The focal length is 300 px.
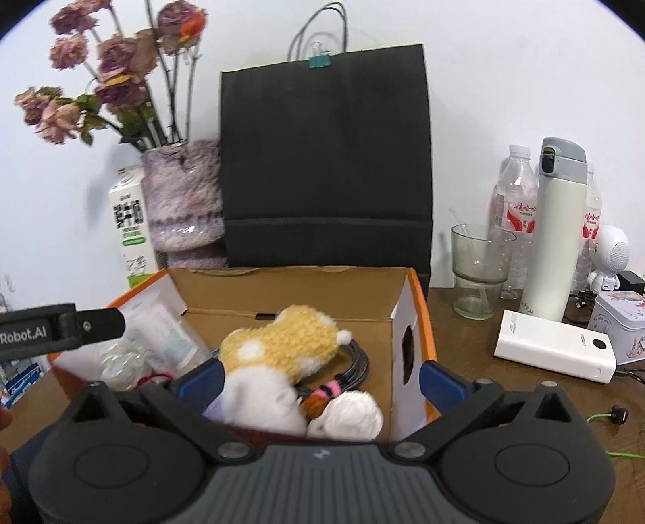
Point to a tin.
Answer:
[621,323]

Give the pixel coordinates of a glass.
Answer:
(479, 273)

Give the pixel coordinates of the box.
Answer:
(402, 323)

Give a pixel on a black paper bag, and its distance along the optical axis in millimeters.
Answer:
[326,161], 309 millimeters

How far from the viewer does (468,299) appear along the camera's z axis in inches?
13.52

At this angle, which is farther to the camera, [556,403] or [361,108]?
[361,108]

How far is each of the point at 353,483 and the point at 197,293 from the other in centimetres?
38.7

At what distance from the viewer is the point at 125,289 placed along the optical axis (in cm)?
59.9

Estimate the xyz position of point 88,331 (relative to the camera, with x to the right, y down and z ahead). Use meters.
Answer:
(-0.128, 0.022, 0.124)

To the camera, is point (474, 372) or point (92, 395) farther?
point (474, 372)

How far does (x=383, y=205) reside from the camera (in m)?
0.309

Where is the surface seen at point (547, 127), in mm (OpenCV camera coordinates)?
(341, -248, 308)

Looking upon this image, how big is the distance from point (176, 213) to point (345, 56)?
283mm

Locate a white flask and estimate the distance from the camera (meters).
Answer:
(556,234), 0.249 meters

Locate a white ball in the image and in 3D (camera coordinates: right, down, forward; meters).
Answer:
(355, 415), at (0.020, 0.080, 0.180)

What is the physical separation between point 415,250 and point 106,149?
2.079 feet

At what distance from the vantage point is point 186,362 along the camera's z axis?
0.237 metres

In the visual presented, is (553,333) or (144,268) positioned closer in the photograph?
(553,333)

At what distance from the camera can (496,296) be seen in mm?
329

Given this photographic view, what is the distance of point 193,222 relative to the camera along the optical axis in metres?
0.364

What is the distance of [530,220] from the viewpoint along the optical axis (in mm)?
328

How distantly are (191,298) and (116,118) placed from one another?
0.295 m

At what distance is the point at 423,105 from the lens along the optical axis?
24.7 cm
